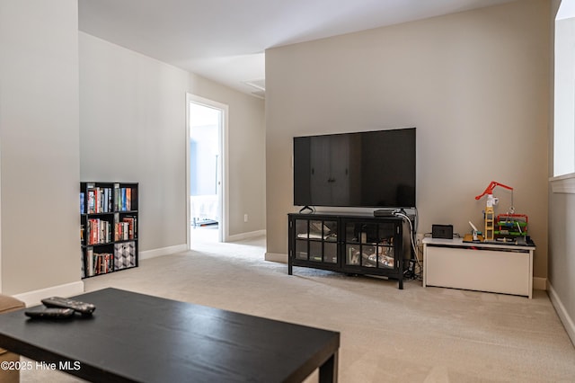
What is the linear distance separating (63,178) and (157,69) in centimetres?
241

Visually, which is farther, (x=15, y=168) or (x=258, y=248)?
(x=258, y=248)

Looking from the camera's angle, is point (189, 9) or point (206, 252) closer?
point (189, 9)

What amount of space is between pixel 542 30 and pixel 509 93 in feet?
1.86

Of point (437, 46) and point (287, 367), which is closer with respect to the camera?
point (287, 367)

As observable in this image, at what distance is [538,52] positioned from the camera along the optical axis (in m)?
3.20

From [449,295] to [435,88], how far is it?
1.92 meters

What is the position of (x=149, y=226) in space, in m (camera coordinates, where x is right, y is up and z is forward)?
(-1.76, -0.44, 4.74)

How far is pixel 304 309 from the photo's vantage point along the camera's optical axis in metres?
2.66

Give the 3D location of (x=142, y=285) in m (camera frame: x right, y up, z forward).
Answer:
(-1.30, -0.84, 3.32)

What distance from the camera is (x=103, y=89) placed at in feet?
13.8

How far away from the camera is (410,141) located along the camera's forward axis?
339 cm

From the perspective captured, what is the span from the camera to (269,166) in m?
4.48

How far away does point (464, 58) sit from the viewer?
3455mm

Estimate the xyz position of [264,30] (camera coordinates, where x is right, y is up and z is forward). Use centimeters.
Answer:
(-24, 171, 392)

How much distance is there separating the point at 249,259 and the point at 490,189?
2.74 meters

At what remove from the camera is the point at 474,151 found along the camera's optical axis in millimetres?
3412

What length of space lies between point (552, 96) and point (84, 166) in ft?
14.5

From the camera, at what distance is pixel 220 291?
312 centimetres

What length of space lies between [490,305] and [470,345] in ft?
2.83

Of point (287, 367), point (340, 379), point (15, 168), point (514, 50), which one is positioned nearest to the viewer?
point (287, 367)

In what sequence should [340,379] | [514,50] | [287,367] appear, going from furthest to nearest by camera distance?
[514,50], [340,379], [287,367]

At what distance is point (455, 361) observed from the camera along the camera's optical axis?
184cm
